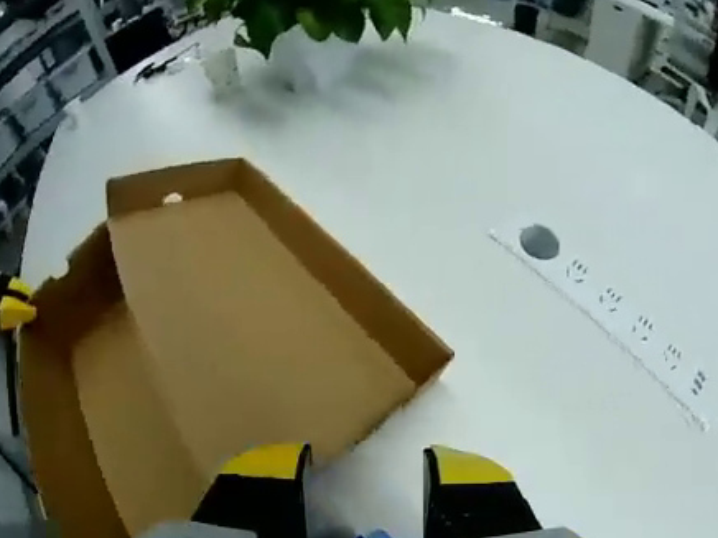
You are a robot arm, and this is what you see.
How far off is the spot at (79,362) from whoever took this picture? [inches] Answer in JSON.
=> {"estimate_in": 11.2}
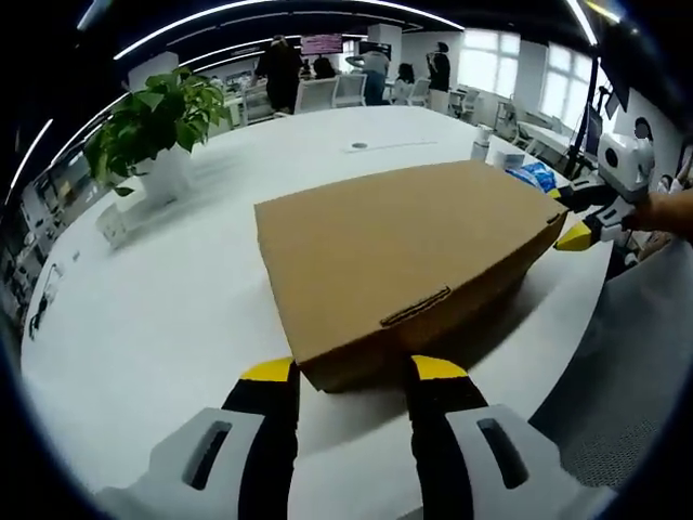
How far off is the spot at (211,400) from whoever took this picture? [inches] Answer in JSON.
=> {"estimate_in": 5.8}
